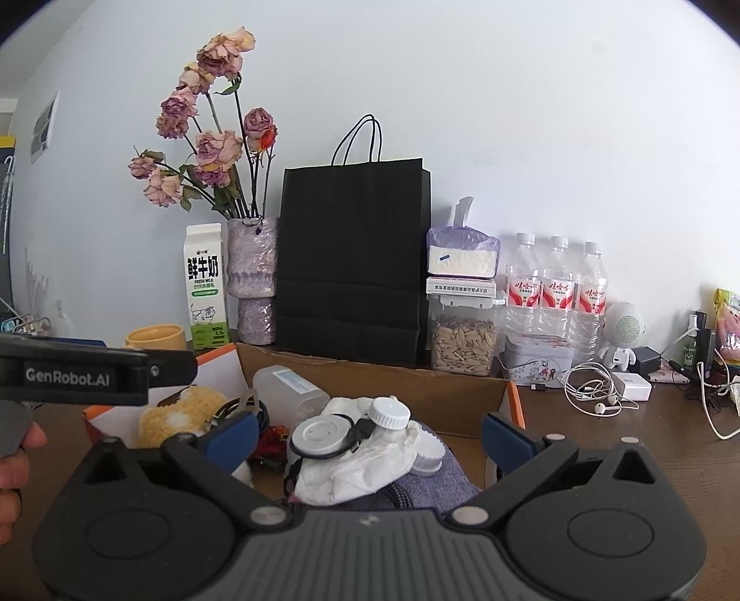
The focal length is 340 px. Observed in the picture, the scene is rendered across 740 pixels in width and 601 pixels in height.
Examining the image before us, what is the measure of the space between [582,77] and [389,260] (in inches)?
21.07

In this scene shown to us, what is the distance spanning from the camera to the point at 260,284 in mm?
594

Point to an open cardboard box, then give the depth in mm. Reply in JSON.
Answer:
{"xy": [370, 370], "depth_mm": 354}

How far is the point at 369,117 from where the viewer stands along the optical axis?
1.840ft

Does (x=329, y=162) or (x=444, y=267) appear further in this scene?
(x=329, y=162)

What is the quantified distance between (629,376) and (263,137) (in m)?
0.655

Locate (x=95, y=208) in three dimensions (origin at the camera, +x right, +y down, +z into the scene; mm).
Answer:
(-980, -445, 873)

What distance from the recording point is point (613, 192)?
46.7 centimetres

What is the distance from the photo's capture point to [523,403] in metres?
0.420

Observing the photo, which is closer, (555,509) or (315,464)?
(555,509)

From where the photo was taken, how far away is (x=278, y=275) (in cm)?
58.8

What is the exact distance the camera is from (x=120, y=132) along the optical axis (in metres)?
0.767

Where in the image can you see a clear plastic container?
[287, 386]

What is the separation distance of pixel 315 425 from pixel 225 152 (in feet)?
1.537

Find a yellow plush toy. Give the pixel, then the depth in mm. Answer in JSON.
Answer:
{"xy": [184, 411], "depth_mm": 260}

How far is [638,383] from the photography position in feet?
1.314

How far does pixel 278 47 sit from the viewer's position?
565mm

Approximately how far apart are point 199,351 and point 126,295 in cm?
57.3

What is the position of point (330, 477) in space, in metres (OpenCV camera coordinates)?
(-0.024, 0.087, 0.194)

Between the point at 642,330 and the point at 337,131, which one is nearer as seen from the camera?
the point at 642,330
